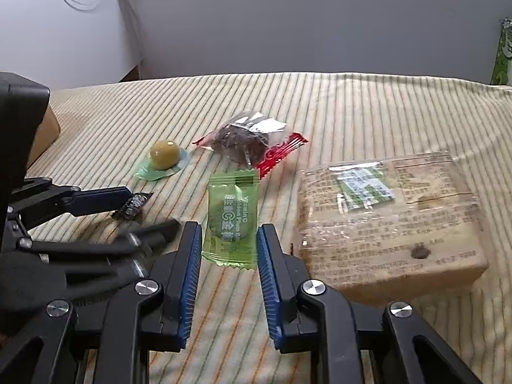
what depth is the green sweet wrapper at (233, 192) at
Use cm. 13.1cm or so.
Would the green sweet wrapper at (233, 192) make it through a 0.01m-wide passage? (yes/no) no
